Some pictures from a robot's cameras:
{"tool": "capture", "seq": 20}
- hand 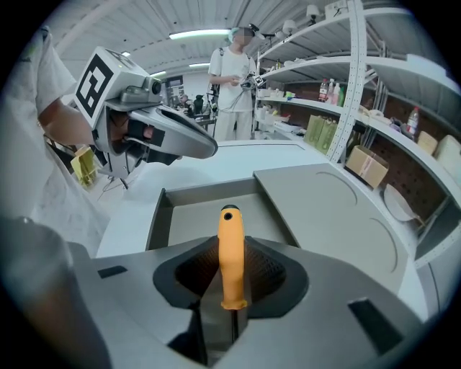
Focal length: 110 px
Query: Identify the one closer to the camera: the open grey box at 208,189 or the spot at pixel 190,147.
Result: spot at pixel 190,147
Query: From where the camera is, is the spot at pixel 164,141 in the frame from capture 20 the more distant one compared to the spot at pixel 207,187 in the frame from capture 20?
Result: nope
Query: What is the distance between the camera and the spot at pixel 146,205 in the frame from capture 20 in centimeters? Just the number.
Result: 16.9
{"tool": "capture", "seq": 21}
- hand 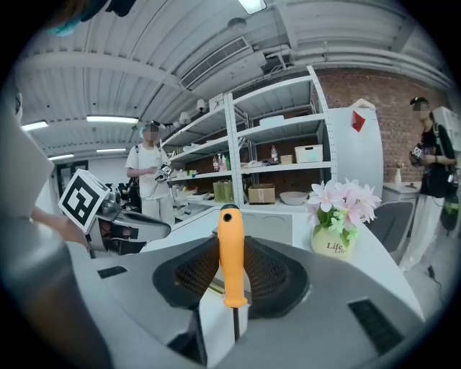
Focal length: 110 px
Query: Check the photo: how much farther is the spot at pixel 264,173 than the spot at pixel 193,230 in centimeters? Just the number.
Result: 124.3
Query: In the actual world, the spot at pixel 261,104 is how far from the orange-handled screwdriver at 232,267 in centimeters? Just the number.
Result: 161.7
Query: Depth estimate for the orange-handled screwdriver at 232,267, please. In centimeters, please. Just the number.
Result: 9.6
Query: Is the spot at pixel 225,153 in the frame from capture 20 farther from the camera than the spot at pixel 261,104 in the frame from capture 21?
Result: nope
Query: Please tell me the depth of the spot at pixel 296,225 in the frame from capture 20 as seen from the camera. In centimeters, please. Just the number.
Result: 9.2
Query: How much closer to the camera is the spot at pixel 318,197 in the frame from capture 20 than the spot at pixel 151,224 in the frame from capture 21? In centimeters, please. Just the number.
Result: 4.4
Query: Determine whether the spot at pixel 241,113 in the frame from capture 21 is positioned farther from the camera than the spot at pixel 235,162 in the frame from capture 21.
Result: yep
